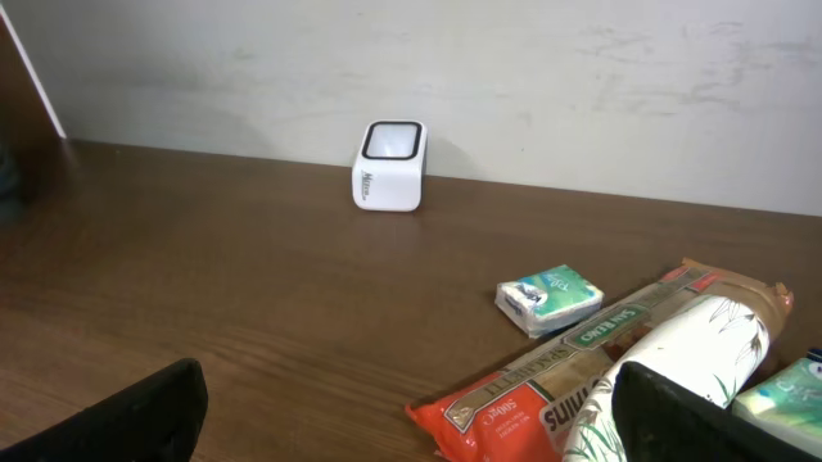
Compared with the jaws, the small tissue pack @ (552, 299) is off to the right.
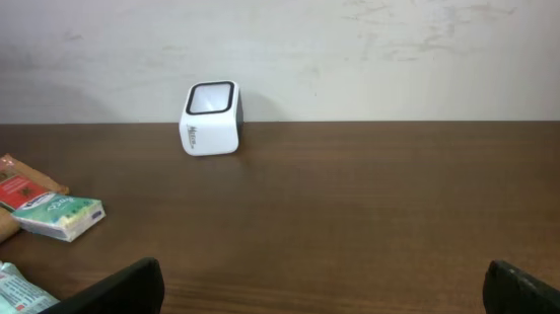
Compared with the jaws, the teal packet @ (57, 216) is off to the left.
